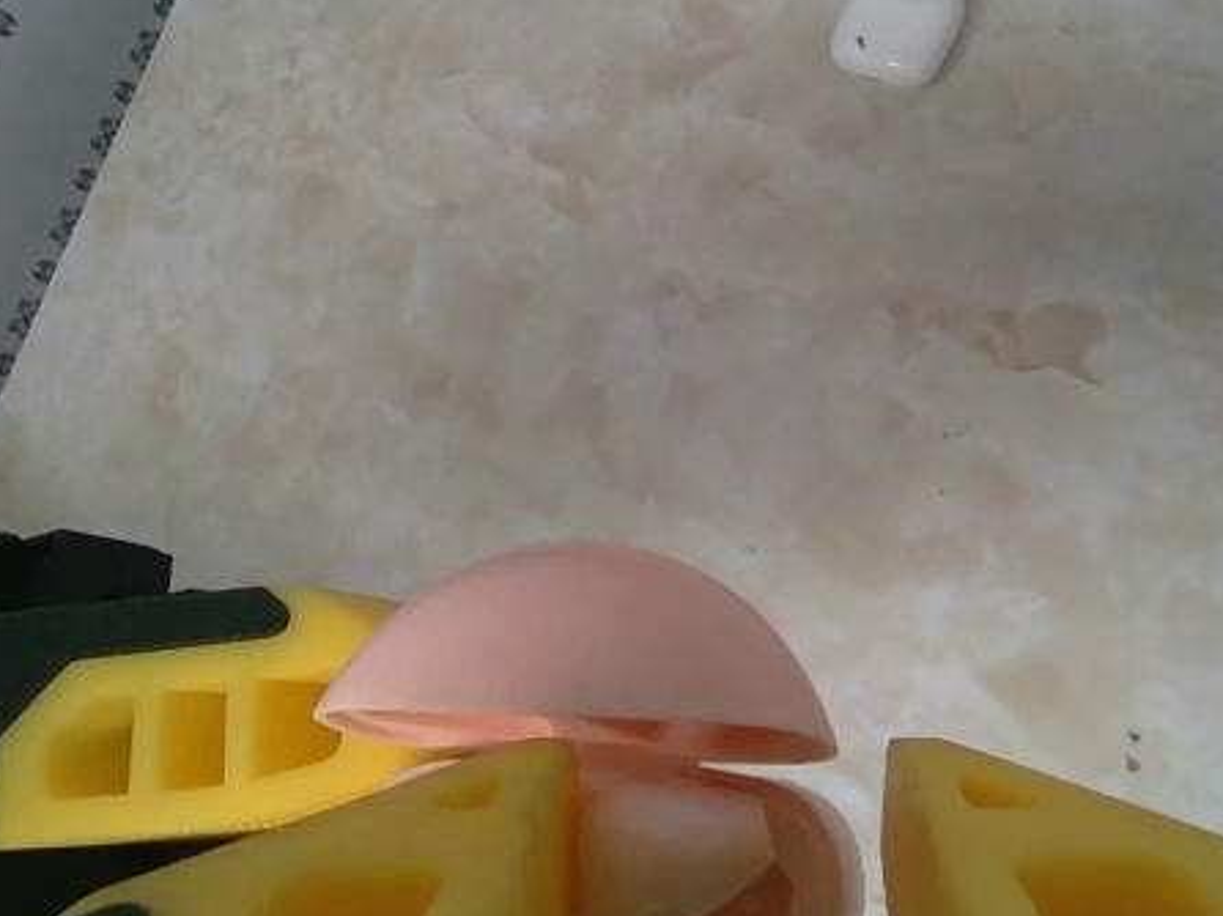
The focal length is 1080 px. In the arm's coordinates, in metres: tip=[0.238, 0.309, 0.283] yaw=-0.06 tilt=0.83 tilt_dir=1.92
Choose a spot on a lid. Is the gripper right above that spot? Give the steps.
Lid: pixel (610, 645)
Spot straight below the gripper: (735, 791)
Offset right in the picture ≈ -0.010 m
Offset up in the picture ≈ 0.012 m
Picture right, in the arm's axes = (cos(yaw), sin(yaw)) = (cos(-0.06), sin(-0.06)) = (0.998, -0.060)
Picture up, in the arm's axes = (-sin(yaw), cos(yaw)) = (0.060, 0.998)
Move = offset right * picture right + offset up * picture up = -0.010 * (0.998, -0.060) + 0.012 * (0.060, 0.998) = (-0.009, 0.013) m
Goal = tip + move = (0.238, 0.309) + (-0.009, 0.013) = (0.229, 0.322) m
Length of the move = sqrt((-0.009)^2 + 0.013^2) = 0.016 m
Lined up (within 0.02 m)? 0.016 < 0.02, so yes
